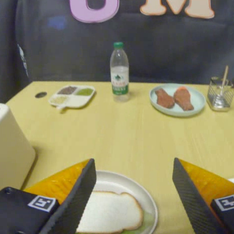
camera to the bench at x=135, y=133 distance pls 0.455 m
Quick check: how far is the plate at x=149, y=204 from the bench at x=135, y=133? 0.240 m
What's the z-distance of the plate at x=149, y=204 from the camera? 0.252 m
What depth would a depth sensor at the camera report for point x=6, y=74? 0.762 m
